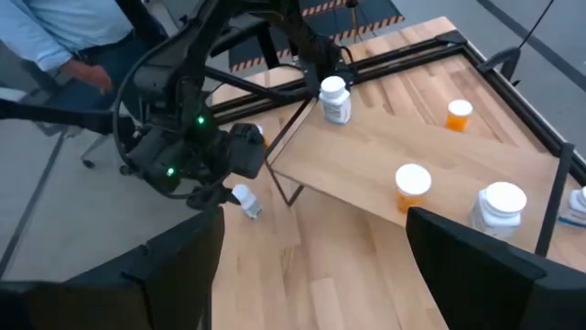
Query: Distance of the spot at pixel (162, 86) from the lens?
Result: around 35.8cm
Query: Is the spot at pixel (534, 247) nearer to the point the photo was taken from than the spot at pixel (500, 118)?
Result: yes
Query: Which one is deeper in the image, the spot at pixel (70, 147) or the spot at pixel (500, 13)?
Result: the spot at pixel (70, 147)
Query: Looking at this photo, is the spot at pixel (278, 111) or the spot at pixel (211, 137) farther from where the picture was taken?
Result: the spot at pixel (278, 111)
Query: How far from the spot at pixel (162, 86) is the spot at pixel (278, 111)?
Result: around 50.5cm
